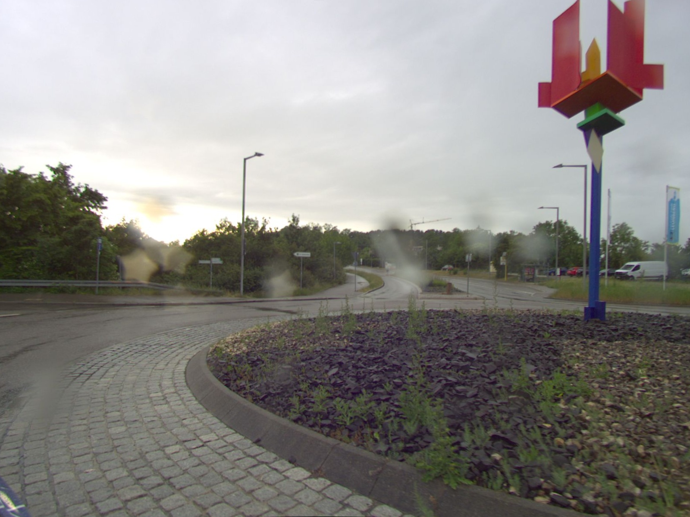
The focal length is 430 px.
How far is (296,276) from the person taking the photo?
3653 centimetres

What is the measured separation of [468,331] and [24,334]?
1041cm

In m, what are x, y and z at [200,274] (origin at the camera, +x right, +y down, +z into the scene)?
(-11.10, 1.21, 32.32)

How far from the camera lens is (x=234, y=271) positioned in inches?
1235

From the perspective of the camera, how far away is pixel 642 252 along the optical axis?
191 feet

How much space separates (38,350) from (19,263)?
1819 centimetres

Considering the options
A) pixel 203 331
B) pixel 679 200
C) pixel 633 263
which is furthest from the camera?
pixel 633 263

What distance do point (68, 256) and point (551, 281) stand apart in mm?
48103

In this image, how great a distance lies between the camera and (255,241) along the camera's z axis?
36.4 m

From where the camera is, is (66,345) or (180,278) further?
(180,278)

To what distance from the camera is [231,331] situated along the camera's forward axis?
1156 centimetres

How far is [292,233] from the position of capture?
5029cm

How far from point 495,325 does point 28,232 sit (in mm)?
29078

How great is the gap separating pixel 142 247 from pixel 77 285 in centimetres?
967

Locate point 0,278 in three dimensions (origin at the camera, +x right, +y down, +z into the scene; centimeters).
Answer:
(-1826, 103, 2181)

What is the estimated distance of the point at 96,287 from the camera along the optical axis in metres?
22.1

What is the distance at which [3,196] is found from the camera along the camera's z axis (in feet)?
71.5

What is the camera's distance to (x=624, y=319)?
9357 millimetres

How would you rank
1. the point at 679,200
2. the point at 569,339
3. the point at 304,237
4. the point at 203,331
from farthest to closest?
1. the point at 304,237
2. the point at 679,200
3. the point at 203,331
4. the point at 569,339

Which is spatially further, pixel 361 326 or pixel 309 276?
pixel 309 276

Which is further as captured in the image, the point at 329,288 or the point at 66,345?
the point at 329,288

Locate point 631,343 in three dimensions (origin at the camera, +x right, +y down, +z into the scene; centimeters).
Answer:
(423, 122, 661)

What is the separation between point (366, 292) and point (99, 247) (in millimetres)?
20340
